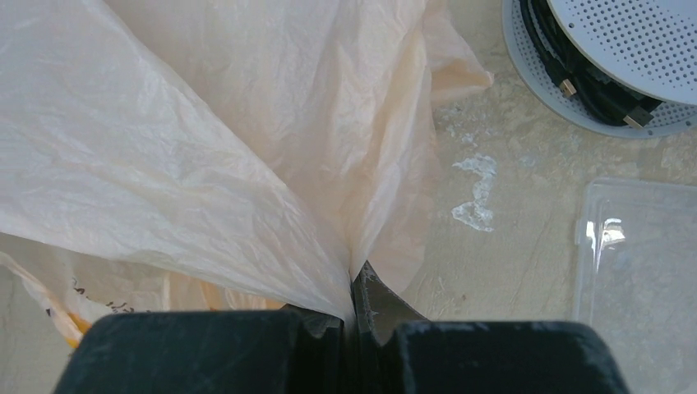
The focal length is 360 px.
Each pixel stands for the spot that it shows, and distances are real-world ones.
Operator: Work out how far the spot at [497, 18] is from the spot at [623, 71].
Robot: 11.4 cm.
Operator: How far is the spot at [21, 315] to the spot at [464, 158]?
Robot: 36.3 cm.
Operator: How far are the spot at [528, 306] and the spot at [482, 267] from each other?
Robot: 4.4 cm.
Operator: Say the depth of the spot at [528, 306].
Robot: 26.2 cm.
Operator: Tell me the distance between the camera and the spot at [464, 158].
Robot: 27.7 cm.
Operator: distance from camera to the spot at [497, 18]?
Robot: 29.0 cm.
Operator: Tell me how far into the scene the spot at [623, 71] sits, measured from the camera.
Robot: 21.4 cm.
